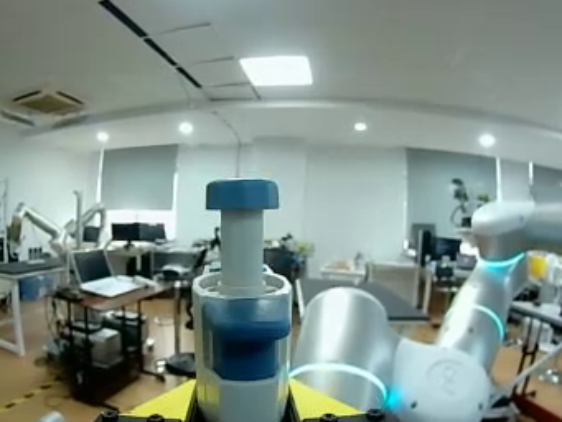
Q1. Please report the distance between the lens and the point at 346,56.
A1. Maybe 279.9cm.

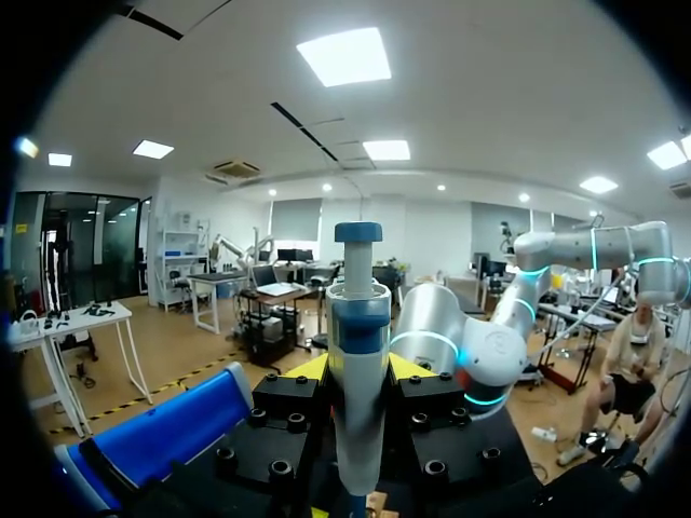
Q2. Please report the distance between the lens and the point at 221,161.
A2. Maybe 305.7cm.

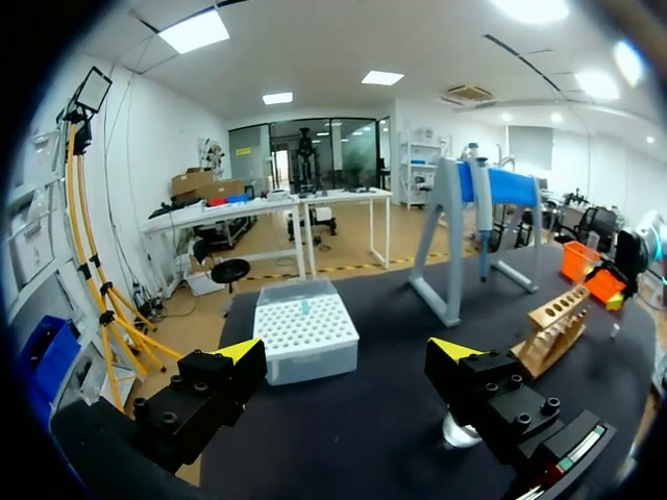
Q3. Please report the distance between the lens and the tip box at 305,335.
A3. Maybe 25.7cm.

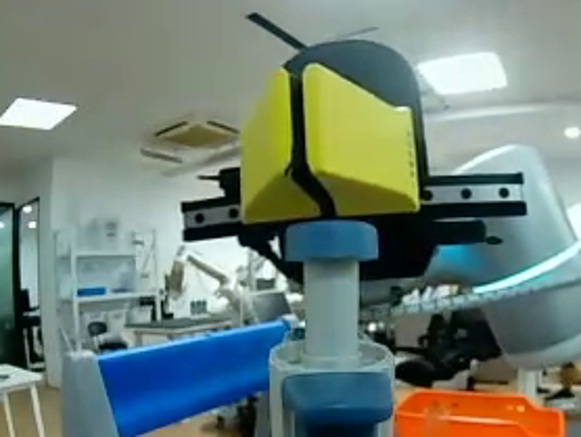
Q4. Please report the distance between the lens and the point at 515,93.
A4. Maybe 350.6cm.

